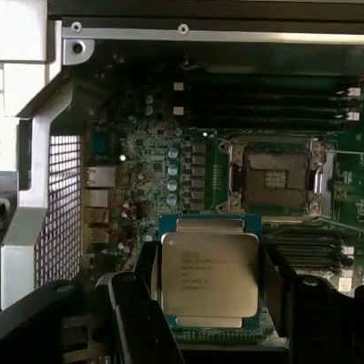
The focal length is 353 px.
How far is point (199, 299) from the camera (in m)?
0.13
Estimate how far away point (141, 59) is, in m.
0.27
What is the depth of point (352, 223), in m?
0.32
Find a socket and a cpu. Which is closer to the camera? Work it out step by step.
Socket: at (273, 180), depth ≈ 31.6 cm
Cpu: at (210, 279), depth ≈ 13.4 cm
Comparison: 13.4 < 31.6
Closer: cpu
